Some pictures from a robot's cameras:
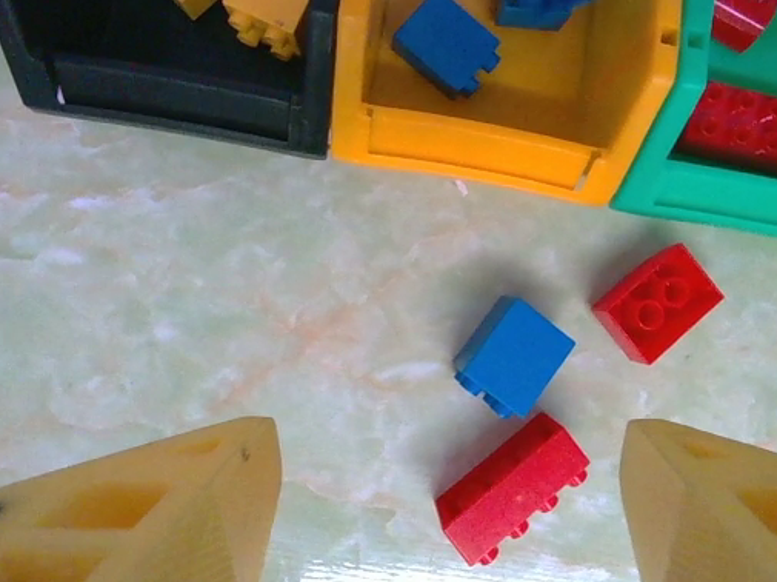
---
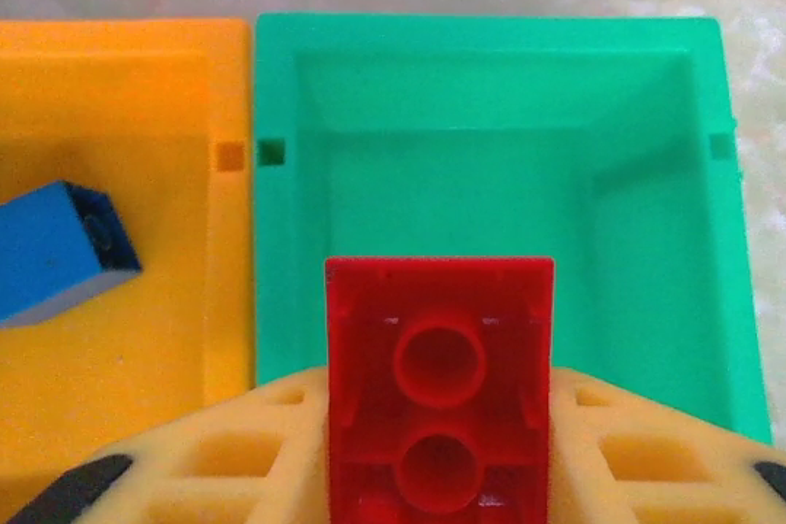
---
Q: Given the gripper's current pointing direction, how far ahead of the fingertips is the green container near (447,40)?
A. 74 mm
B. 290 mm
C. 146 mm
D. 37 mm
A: A
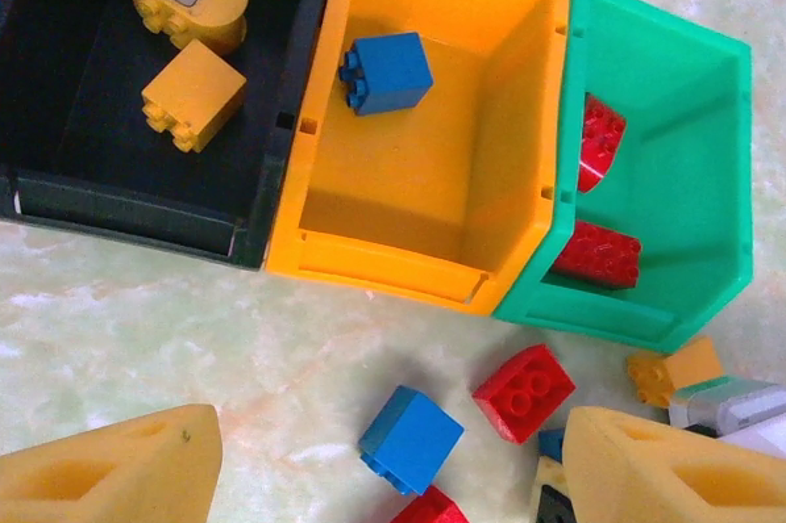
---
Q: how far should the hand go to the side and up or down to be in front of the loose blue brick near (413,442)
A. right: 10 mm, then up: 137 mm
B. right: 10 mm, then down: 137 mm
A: B
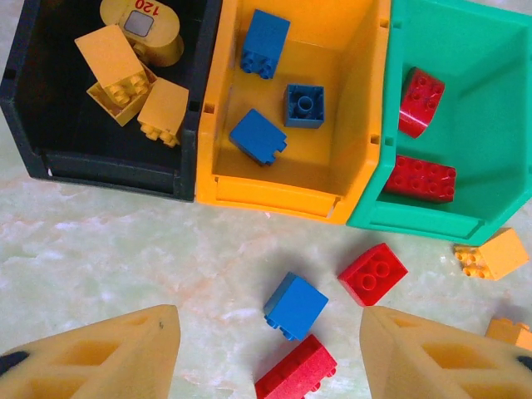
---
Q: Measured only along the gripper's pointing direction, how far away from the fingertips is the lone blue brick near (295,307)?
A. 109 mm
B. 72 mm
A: A
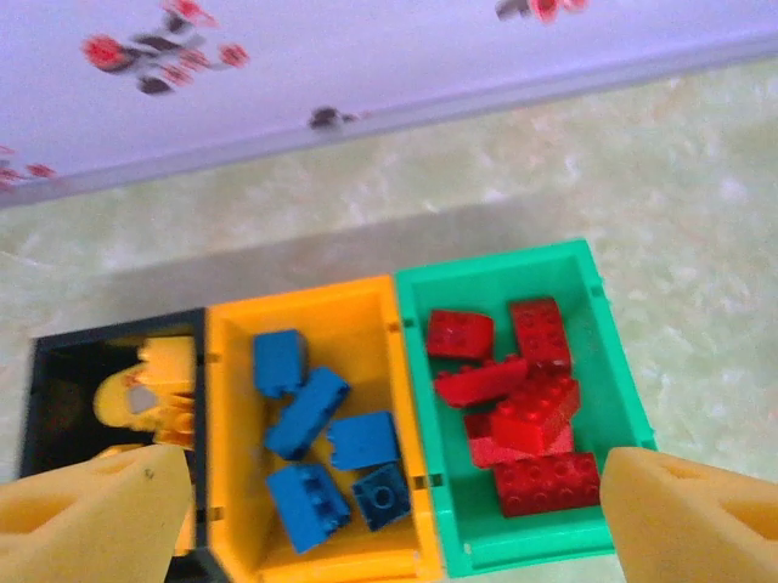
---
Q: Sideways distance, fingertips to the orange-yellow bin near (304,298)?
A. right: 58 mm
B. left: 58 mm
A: B
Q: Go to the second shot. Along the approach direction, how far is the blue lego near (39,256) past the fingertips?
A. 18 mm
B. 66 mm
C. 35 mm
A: B
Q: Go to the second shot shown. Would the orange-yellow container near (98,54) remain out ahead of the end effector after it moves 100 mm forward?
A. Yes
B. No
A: B
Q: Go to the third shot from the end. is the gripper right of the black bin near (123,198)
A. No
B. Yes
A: B
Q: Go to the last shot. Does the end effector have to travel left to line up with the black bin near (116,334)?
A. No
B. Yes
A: B
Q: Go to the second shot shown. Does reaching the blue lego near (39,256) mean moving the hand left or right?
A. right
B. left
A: B
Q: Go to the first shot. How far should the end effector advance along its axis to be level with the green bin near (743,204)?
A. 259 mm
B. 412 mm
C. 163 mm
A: C
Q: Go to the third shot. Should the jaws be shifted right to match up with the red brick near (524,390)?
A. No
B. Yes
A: B
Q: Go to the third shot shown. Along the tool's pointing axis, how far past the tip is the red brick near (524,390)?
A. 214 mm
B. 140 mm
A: B
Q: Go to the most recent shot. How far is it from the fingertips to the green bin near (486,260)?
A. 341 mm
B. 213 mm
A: B
